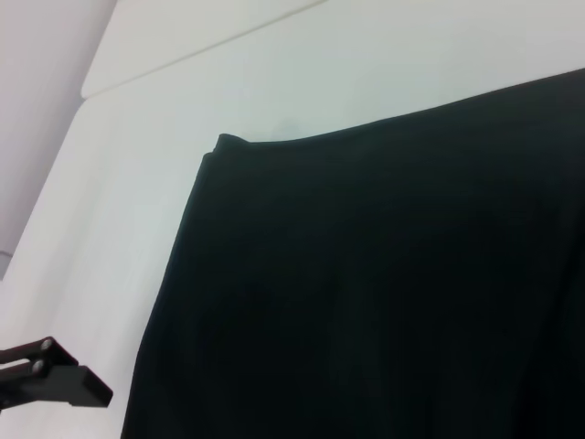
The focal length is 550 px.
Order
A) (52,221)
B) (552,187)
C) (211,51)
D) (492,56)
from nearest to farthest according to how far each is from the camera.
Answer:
1. (552,187)
2. (492,56)
3. (211,51)
4. (52,221)

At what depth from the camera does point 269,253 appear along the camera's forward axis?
33.7cm

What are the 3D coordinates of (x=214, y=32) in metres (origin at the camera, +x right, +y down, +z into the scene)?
(-0.081, -0.183, 0.537)

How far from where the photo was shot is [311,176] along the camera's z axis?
1.122 feet

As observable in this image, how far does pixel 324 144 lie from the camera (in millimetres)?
347

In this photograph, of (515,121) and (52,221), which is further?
(52,221)

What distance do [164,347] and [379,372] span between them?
6.31 inches

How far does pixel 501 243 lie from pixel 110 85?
1.903ft

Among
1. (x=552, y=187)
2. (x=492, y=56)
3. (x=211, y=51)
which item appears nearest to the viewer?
(x=552, y=187)

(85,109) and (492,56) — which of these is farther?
(85,109)

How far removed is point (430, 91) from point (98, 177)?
1.344 feet

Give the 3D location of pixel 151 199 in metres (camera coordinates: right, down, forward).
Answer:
(-0.129, -0.019, 0.489)

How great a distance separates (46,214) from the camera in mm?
662

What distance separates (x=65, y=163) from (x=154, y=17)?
0.208 m

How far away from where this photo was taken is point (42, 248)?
626 mm

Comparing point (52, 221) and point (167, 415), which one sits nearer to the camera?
point (167, 415)

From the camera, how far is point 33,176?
76.5 cm

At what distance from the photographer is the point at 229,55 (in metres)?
0.497

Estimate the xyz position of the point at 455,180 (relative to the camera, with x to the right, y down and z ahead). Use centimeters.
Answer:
(7.6, -2.0, 26.7)

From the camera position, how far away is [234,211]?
0.380 metres

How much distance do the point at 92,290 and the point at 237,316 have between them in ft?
0.736

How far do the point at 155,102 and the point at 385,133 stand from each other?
331 millimetres

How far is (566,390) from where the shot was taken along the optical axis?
19.8cm
